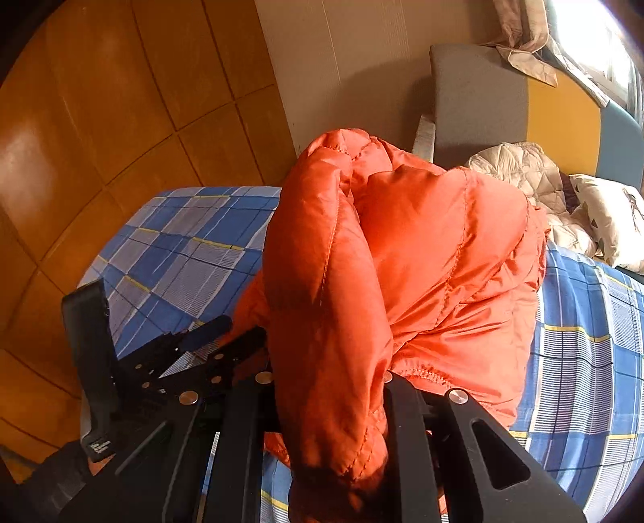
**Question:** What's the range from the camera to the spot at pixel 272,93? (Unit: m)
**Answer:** 1.205

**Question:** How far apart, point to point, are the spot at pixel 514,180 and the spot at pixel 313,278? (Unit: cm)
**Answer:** 81.8

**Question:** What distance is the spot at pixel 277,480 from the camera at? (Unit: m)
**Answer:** 0.191

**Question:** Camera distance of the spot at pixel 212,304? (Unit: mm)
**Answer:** 371

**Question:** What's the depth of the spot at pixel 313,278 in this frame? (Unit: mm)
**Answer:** 82

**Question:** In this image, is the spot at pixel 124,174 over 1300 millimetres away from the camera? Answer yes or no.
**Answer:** No.

